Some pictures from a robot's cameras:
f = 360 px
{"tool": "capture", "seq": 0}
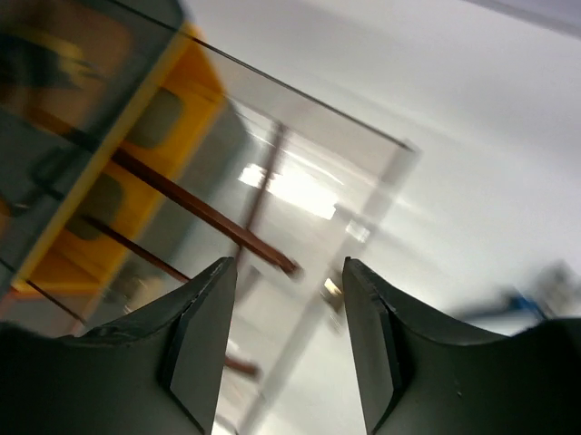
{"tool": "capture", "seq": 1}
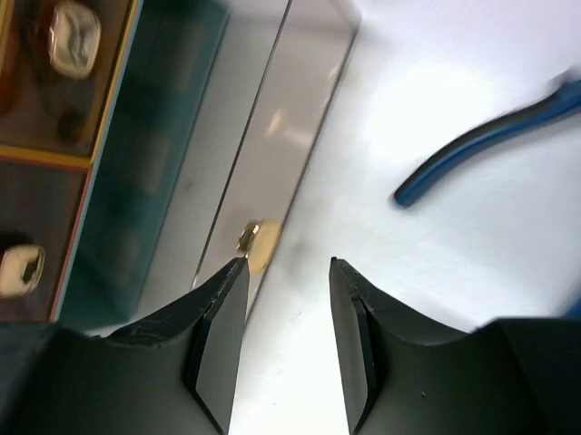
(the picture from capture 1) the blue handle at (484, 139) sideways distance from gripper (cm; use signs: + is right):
+10.4
